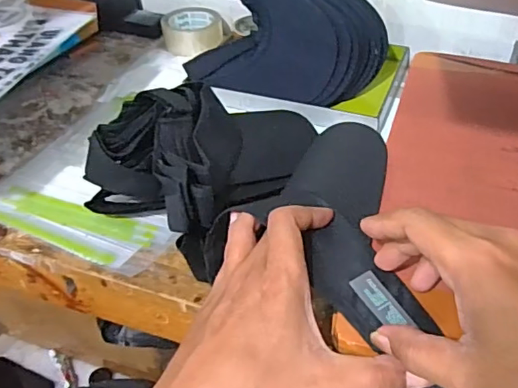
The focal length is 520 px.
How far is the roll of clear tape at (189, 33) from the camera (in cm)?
90.5
